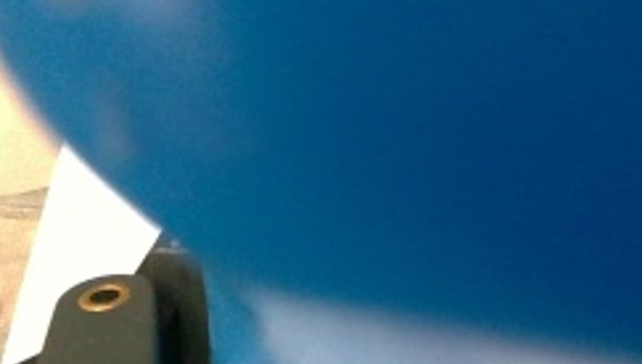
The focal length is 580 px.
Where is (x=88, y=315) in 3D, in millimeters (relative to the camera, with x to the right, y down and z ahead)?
(-30, 17, 77)

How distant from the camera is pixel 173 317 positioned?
0.278ft

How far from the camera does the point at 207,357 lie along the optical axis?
0.283 ft

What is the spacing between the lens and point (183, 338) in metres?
0.09

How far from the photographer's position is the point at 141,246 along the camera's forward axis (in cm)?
23.5

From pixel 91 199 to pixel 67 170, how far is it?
22 millimetres

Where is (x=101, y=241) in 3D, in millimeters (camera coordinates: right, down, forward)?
(-88, 24, 236)

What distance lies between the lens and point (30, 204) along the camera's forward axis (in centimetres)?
39.5

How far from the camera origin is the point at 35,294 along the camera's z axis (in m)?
0.22

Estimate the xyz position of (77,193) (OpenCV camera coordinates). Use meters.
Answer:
(-0.105, 0.005, 0.252)

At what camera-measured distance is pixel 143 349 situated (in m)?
0.07

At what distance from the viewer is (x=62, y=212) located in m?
0.24

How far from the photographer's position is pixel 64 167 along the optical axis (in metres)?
0.26
